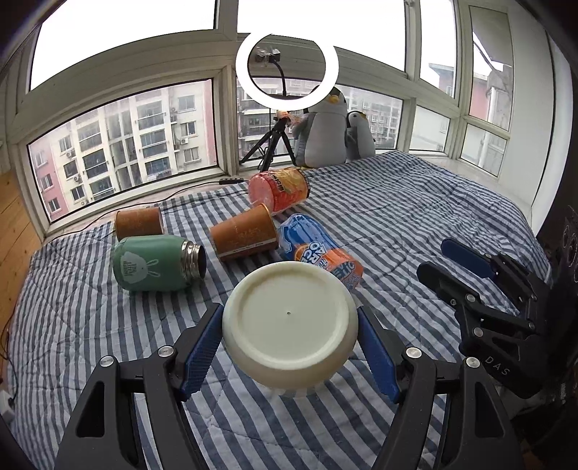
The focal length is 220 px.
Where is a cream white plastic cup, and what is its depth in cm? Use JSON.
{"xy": [289, 325], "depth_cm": 10.5}
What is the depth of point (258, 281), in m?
0.125
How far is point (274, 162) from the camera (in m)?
0.701
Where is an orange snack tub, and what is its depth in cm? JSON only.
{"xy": [280, 190], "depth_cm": 37.8}
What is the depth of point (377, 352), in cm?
8.4
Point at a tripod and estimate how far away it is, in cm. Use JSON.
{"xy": [274, 140], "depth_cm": 55.9}
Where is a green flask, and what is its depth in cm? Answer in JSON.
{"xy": [155, 264], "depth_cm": 23.0}
